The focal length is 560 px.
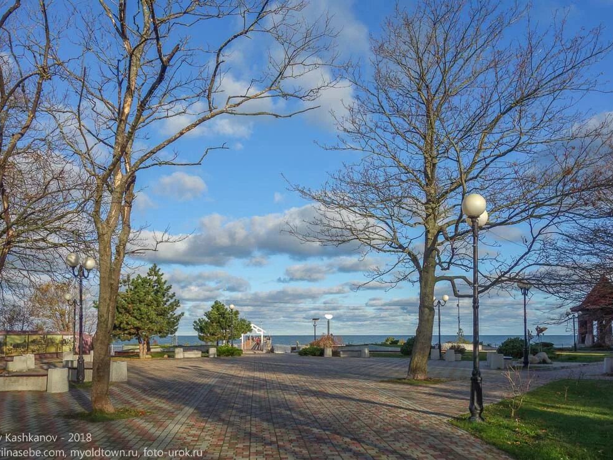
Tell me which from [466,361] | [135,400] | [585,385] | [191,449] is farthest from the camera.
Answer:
[466,361]

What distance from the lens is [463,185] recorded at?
16.0 metres

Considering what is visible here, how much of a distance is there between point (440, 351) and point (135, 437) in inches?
1144

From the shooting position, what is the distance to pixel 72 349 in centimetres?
3695

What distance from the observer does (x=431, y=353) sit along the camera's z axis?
3459 cm

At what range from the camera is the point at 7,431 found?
34.2 ft

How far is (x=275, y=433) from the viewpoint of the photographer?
993 centimetres

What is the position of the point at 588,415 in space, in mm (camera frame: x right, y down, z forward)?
(6063, 3975, 11975)

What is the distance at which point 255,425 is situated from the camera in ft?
35.6

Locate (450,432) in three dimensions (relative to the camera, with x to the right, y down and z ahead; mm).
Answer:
(2593, 3643, 10004)

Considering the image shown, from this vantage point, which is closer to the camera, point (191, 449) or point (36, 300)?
point (191, 449)

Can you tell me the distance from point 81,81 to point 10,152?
208 cm

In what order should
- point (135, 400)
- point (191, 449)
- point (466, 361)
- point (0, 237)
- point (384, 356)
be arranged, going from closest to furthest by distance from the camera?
point (191, 449)
point (0, 237)
point (135, 400)
point (466, 361)
point (384, 356)

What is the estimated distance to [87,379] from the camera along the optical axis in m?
19.9

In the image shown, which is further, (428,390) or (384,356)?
(384,356)

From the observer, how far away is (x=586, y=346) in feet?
161

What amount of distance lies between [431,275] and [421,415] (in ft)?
25.9

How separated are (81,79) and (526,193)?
12.6 meters

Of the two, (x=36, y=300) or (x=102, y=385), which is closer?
(x=102, y=385)

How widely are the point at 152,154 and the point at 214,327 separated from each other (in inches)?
1415

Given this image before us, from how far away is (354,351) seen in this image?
1530 inches

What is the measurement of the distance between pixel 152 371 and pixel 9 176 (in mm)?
15229

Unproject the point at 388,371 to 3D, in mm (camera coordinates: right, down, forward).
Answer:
(3647, 6314, 24871)
